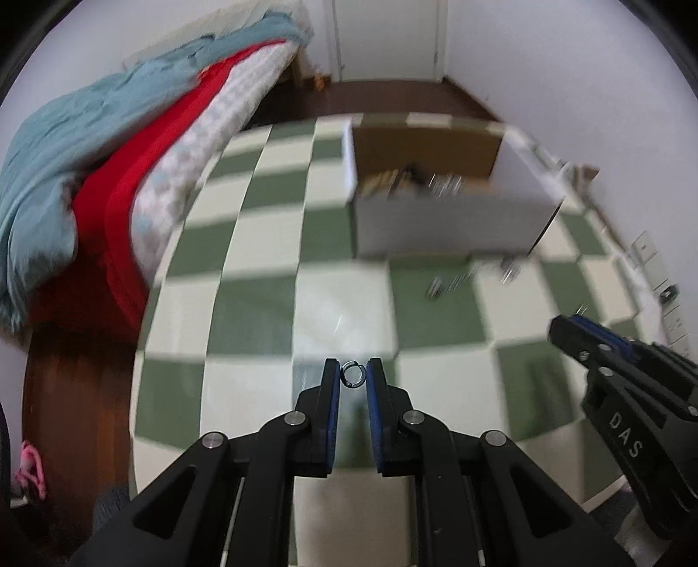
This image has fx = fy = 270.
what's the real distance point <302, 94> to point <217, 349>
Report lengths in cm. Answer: about 206.9 centimeters
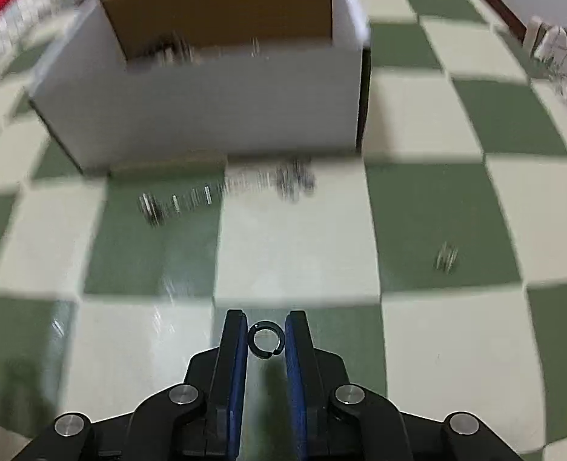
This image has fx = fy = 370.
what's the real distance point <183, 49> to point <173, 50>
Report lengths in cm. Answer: about 1.1 centimeters
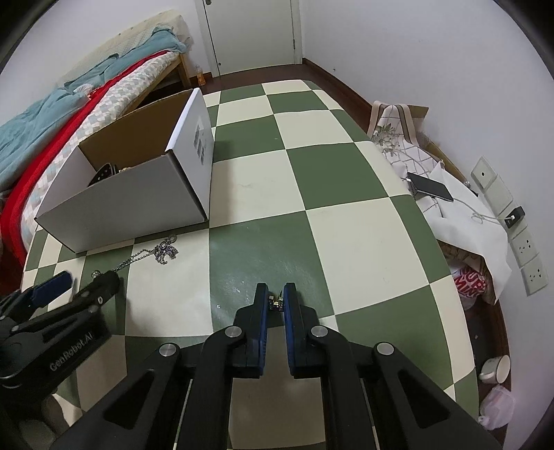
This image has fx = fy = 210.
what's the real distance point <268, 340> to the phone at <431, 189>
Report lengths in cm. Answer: about 58.8 centimeters
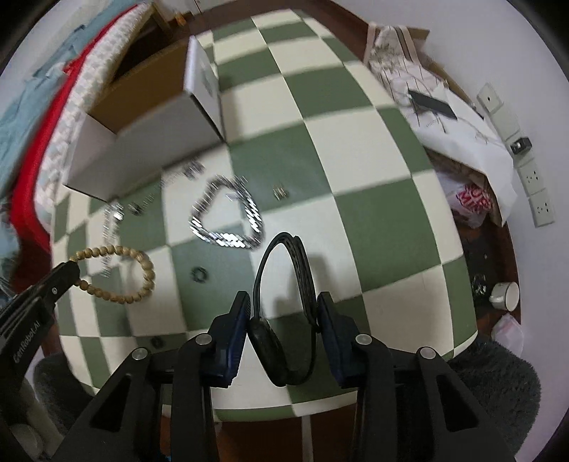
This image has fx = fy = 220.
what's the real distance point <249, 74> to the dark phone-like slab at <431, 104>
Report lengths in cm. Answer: about 52.2 centimeters
